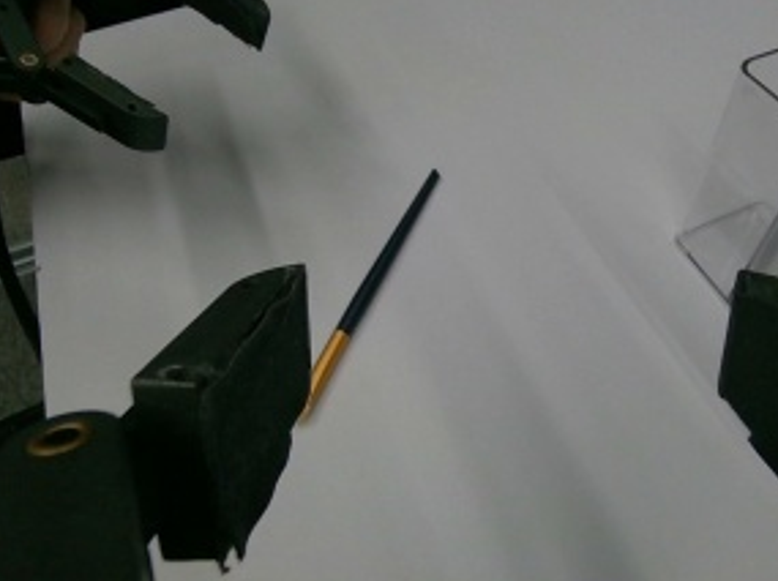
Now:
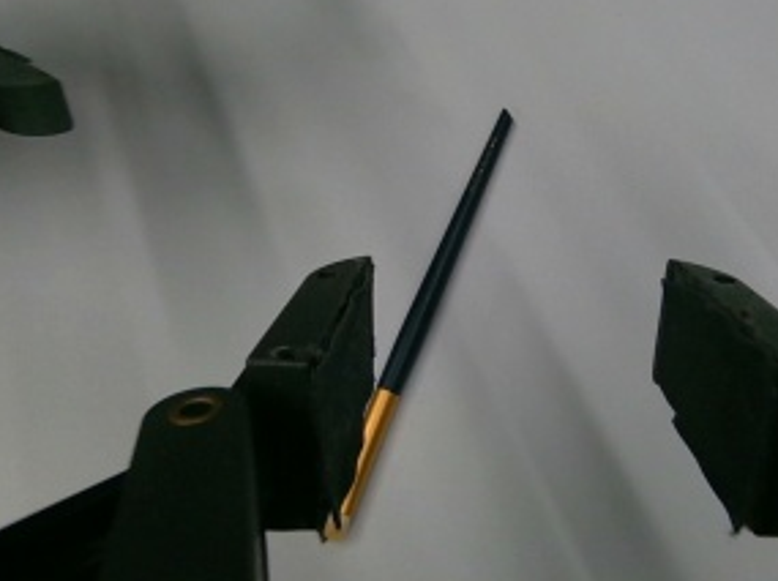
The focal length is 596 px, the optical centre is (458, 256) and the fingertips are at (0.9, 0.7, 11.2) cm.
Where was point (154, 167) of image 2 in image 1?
[194, 202]
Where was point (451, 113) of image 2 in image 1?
[398, 170]
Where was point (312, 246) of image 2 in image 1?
[298, 251]
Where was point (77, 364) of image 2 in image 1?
[131, 322]
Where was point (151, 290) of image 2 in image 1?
[185, 277]
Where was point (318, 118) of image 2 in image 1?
[309, 174]
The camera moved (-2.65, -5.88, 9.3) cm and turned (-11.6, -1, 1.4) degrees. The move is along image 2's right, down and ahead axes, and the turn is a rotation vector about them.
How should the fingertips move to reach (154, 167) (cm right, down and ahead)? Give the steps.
Same point in image 1: (194, 202)
Lens distortion: small
With the camera's turn undone = (194, 202) rotated by (11.6, 1, -1.4) degrees = (194, 84)
Shift in y = 84 - 167 = -83 px
Pixels from centre = 84 - 256 = -172 px
Depth = (focal length * move down - pixels from centre * move ahead) / shift = (596 * (-5.88) - (-172) * 9.3) / (-83) = (-3504.48 - (-1599.6)) / (-83) = -1904.88 / (-83) = 23.0 cm
Right of the camera = (x - centre x) * depth / focal length = (154 - 458) * 23.0 / 596 = -11.7 cm
Down from the camera = (y - centre y) * depth / focal length = (167 - 256) * 23.0 / 596 = -3.4 cm
From the fingertips = (right, down, depth) - fingertips = (-11.7, -3.4, 23.0) - (0.9, 0.7, 11.2) = (-12.6, -4.1, 11.8) cm
Would closing now pinch that exact spot? no
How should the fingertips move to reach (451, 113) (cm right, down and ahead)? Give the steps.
Same point in image 1: (398, 170)
Lens distortion: small
With the camera's turn undone = (398, 170) rotated by (11.6, 1, -1.4) degrees = (402, 43)
Shift in y = 43 - 113 = -70 px
Pixels from centre = 43 - 256 = -213 px
Depth = (focal length * move down - pixels from centre * move ahead) / shift = (596 * (-5.88) - (-213) * 9.3) / (-70) = (-3504.48 - (-1980.9)) / (-70) = -1523.58 / (-70) = 21.8 cm
Right of the camera = (x - centre x) * depth / focal length = (451 - 458) * 21.8 / 596 = -0.3 cm
Down from the camera = (y - centre y) * depth / focal length = (113 - 256) * 21.8 / 596 = -5.2 cm
From the fingertips = (right, down, depth) - fingertips = (-0.3, -5.2, 21.8) - (0.9, 0.7, 11.2) = (-1.2, -5.9, 10.6) cm
Would closing now pinch that exact spot? no
